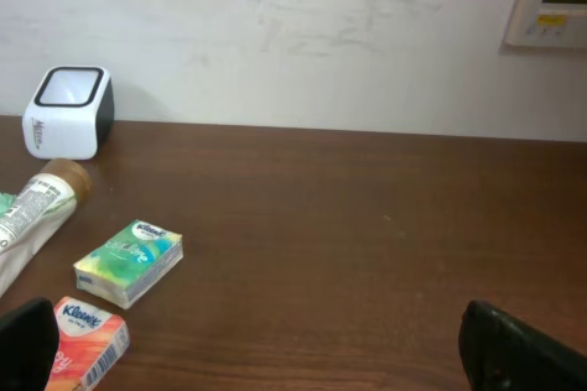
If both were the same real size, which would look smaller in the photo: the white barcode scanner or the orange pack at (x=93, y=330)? the white barcode scanner
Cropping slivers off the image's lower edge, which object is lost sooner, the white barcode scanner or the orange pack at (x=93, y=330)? the orange pack
